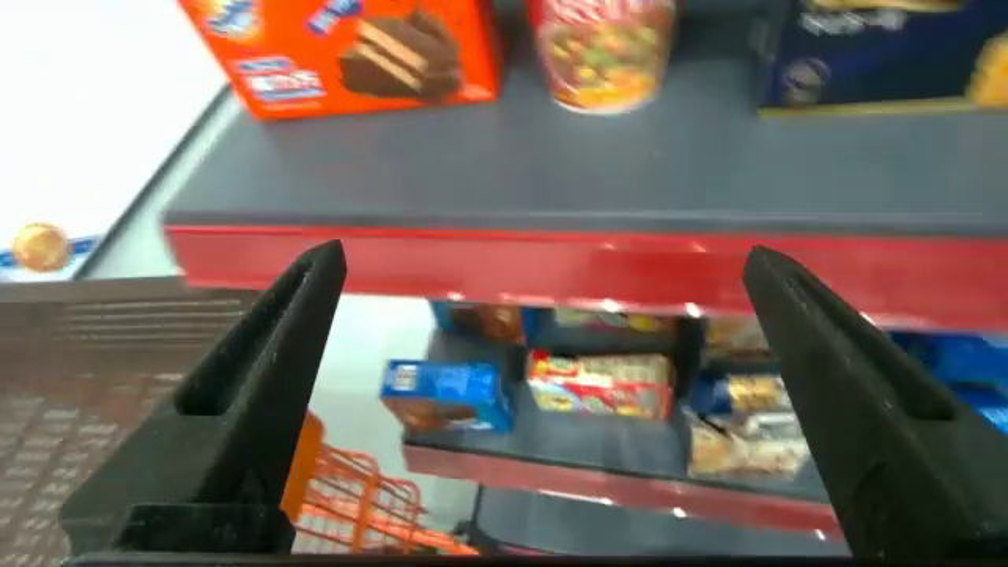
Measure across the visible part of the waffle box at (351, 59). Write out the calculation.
Real span ≈ 17.8 cm
Edges: (218, 59), (498, 59)
Apparent span = 498 - 218 = 280 px
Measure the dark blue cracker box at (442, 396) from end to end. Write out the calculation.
Real span ≈ 14.5 cm
Edges: (381, 396), (506, 396)
Apparent span = 506 - 381 = 125 px
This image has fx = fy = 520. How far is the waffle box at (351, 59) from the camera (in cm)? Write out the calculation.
Depth = focal length * real span / apparent span = 520 * 17.8 / 280 = 33.1 cm
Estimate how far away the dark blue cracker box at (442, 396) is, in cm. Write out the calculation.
Depth = focal length * real span / apparent span = 520 * 14.5 / 125 = 60.3 cm
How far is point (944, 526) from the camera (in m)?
0.068
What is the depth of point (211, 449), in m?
0.071
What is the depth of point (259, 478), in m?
0.081
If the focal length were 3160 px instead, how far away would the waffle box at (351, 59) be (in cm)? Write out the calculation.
Depth = focal length * real span / apparent span = 3160 * 17.8 / 280 = 200.9 cm
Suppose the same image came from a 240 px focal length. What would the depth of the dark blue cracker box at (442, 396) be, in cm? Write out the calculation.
Depth = focal length * real span / apparent span = 240 * 14.5 / 125 = 27.8 cm
